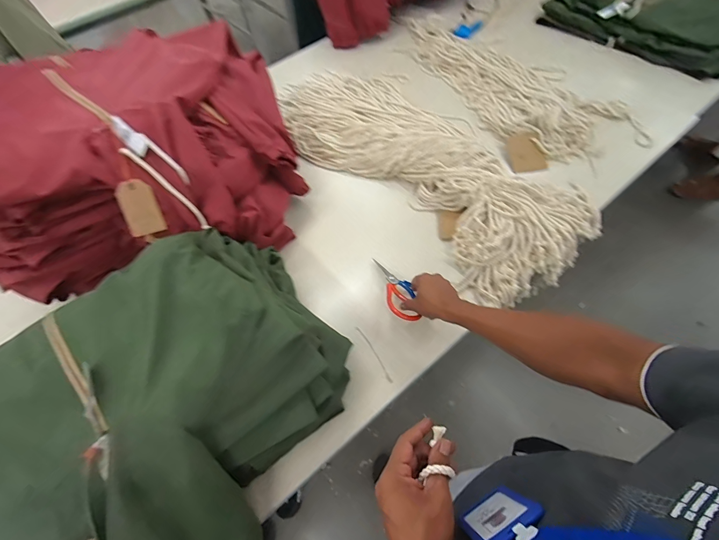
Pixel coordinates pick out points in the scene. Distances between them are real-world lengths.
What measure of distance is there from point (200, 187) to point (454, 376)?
114.2 centimetres

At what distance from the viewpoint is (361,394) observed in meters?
0.64

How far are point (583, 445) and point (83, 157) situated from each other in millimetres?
1674

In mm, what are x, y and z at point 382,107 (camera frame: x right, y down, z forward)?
(70, -497, 1035)

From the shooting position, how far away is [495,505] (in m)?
0.37

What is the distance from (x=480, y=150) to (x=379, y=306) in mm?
470

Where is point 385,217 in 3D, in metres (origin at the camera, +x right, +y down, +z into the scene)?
(0.065, -0.133, 0.858)

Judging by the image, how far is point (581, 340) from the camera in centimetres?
40.0

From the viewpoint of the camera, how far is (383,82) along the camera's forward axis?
114.1 centimetres

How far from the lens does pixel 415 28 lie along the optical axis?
1.28 meters

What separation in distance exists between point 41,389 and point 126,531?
0.24 metres

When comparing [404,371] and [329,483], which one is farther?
[329,483]

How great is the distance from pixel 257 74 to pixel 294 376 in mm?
740

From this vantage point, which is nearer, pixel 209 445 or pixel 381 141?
pixel 209 445

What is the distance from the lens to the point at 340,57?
122.0cm

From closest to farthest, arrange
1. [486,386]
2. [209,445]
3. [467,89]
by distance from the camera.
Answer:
[209,445], [467,89], [486,386]

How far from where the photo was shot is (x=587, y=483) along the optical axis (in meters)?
0.26

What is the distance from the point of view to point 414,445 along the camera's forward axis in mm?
383

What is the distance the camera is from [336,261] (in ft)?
2.63

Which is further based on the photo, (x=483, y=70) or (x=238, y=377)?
(x=483, y=70)

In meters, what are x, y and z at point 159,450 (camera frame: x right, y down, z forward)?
(-0.266, 0.240, 0.451)

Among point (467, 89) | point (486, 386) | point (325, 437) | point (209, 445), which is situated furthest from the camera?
point (486, 386)

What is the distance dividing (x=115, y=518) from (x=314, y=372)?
11.70 inches
